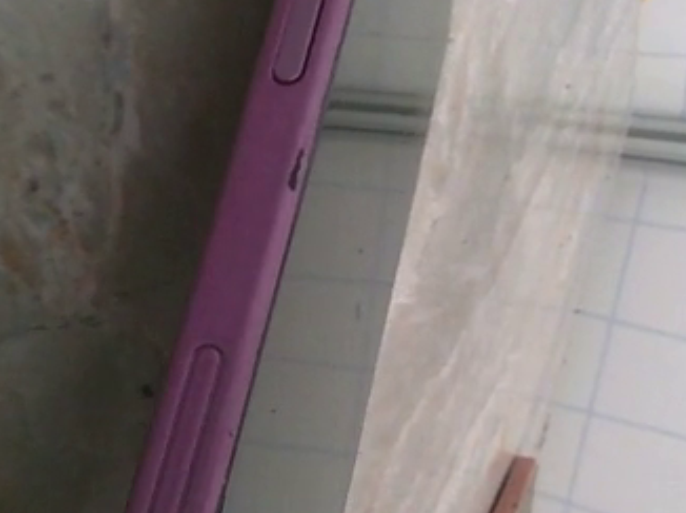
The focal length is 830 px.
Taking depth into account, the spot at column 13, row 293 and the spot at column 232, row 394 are 1.0 in apart.
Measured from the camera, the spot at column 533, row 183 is 13.2 in away.
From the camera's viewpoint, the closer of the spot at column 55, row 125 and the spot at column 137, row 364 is the spot at column 55, row 125.
